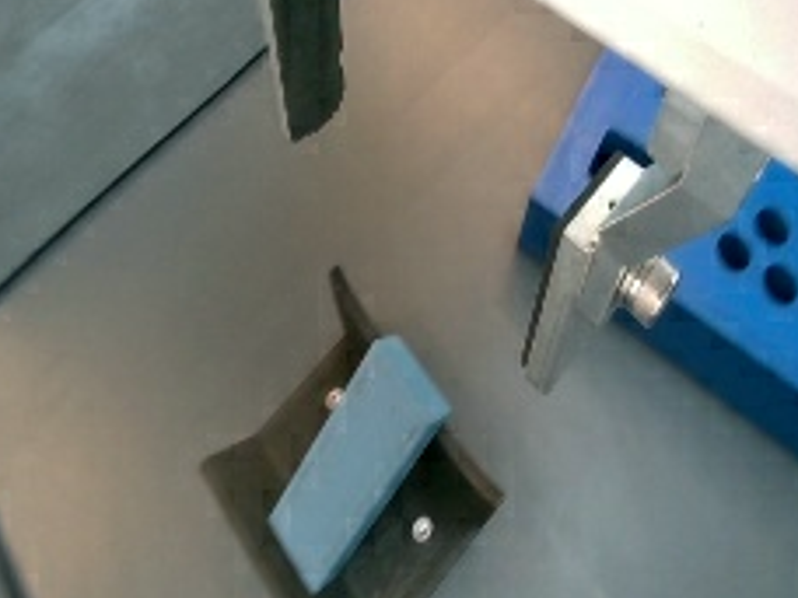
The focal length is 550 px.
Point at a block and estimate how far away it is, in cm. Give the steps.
Pixel: (390, 407)
Opposite edges: (317, 439), (393, 490)
Size in the image = sqrt((393 - 317)^2 + (490 - 439)^2) = 92 px
True size ≈ 4.4 cm
Distance from the camera = focal length * true size / size in the image = 550 * 4.4 / 92 = 26.3 cm
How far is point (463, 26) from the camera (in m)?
0.415
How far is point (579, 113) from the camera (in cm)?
32.9
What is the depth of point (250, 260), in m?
0.367
